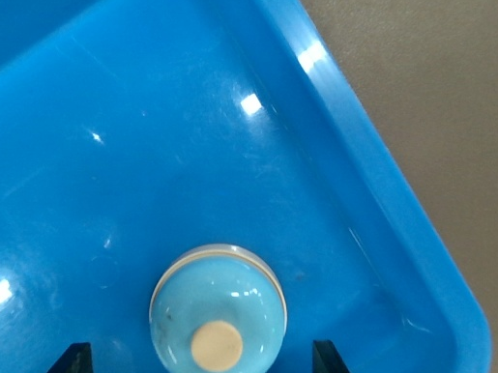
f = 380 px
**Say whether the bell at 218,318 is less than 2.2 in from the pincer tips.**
yes

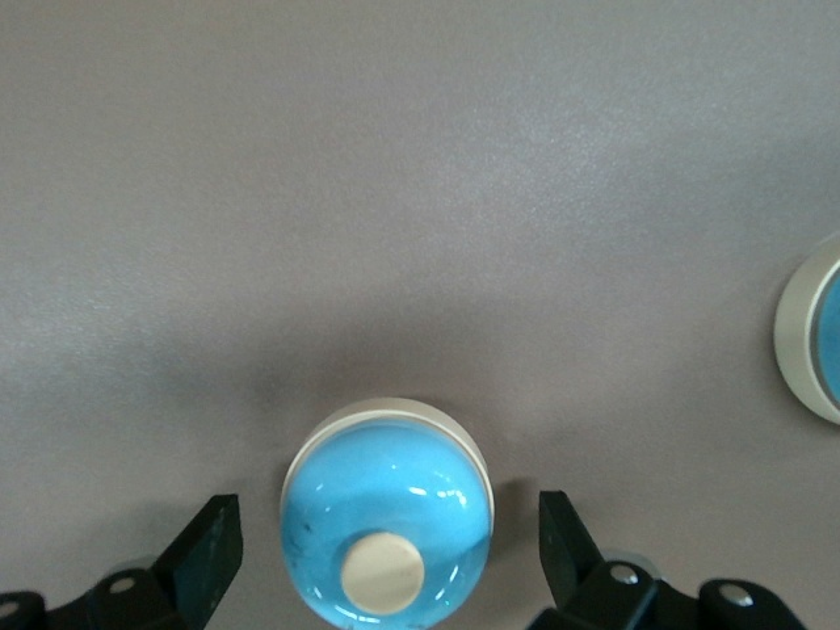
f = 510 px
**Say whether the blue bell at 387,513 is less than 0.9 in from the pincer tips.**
no

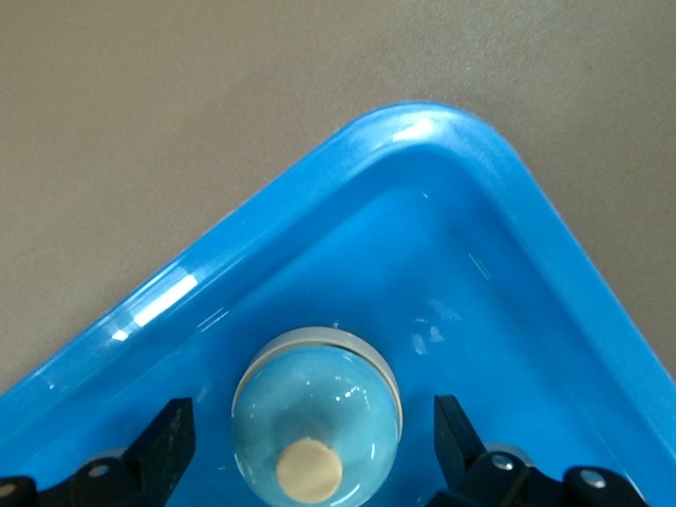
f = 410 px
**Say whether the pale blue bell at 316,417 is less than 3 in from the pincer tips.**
yes

